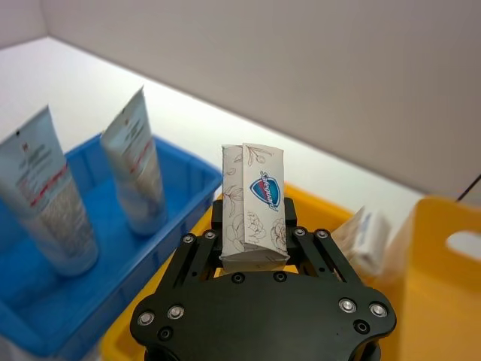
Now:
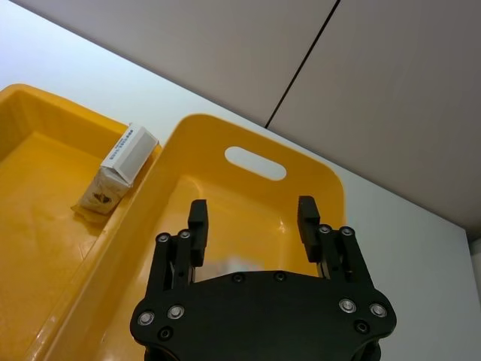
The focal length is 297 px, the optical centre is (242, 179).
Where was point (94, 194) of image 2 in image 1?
hidden
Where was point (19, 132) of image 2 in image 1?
hidden
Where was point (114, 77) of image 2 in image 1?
[297, 160]
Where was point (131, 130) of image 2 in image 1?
[369, 213]
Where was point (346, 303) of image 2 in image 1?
on the gripper
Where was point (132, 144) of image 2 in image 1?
[378, 229]
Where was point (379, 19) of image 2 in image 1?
out of view
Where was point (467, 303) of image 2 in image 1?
out of view
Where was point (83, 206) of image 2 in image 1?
hidden
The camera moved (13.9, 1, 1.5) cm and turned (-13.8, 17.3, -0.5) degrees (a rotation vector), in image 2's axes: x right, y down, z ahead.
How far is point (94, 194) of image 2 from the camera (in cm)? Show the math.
Match in image 1: hidden, so can't triangulate
Estimated depth ≈ 29.1 cm
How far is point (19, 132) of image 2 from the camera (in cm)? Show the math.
Match in image 1: hidden, so can't triangulate
Estimated depth ≈ 33.7 cm
